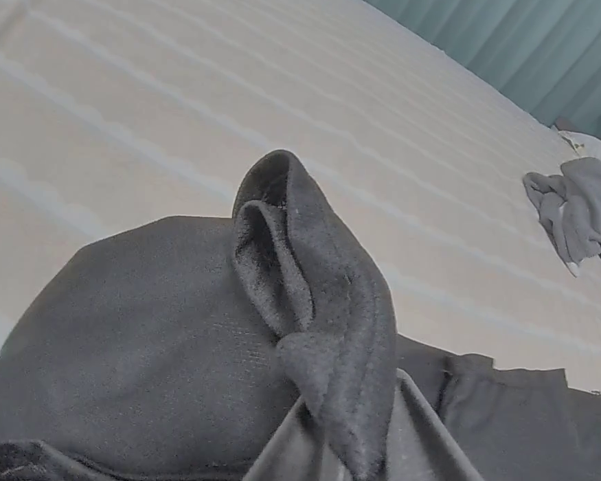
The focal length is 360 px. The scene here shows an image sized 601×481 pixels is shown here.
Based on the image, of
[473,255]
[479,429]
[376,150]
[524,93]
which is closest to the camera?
[479,429]

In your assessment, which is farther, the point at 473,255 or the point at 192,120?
the point at 473,255

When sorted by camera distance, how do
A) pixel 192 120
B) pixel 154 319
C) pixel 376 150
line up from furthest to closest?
1. pixel 376 150
2. pixel 192 120
3. pixel 154 319

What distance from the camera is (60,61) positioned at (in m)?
0.26

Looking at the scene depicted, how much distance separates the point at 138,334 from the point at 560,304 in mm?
423

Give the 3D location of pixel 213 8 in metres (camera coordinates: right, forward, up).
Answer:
(-0.134, 0.442, 0.321)

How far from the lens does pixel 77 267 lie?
169mm

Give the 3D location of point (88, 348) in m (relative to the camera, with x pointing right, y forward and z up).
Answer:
(-0.088, 0.138, -0.045)

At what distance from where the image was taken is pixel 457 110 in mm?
643

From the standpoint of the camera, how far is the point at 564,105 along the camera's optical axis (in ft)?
4.31

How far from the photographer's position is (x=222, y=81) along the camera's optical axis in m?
0.34

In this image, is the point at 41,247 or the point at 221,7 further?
the point at 221,7

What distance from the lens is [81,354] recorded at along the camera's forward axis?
0.14m

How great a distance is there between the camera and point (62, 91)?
0.24m

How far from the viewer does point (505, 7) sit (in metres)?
1.12

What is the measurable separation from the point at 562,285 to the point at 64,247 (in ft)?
1.65

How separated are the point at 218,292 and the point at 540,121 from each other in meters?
1.81

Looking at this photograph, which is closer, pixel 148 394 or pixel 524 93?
pixel 148 394

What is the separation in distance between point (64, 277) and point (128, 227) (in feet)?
0.17

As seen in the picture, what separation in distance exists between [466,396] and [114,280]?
21.4 cm

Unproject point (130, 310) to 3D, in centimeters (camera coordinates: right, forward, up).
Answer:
(-7.5, 15.3, -3.1)

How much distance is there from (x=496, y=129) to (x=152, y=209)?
2.439 feet

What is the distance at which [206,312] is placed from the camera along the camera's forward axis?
6.19 inches
